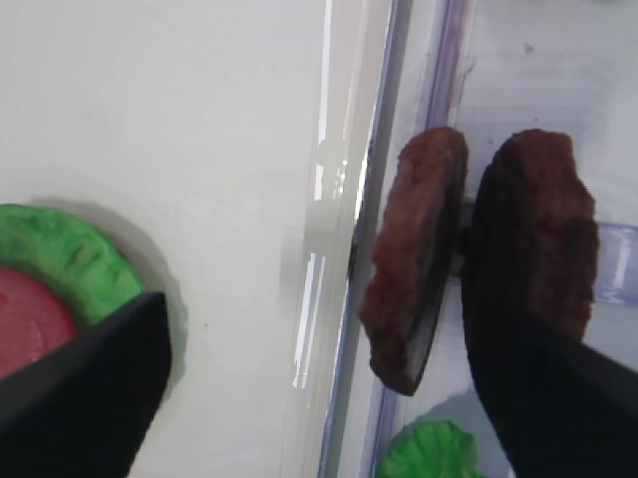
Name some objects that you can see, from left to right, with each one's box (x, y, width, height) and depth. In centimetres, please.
red toy tomato slice: [0, 267, 78, 111]; 20.5 cm
green toy lettuce: [0, 204, 144, 124]; 21.0 cm
clear plastic container: [335, 0, 303, 478]; 20.9 cm
brown toy meat: [359, 127, 109, 268]; 12.8 cm
green toy lettuce: [376, 421, 108, 57]; 21.3 cm
brown toy meat: [463, 129, 135, 220]; 12.6 cm

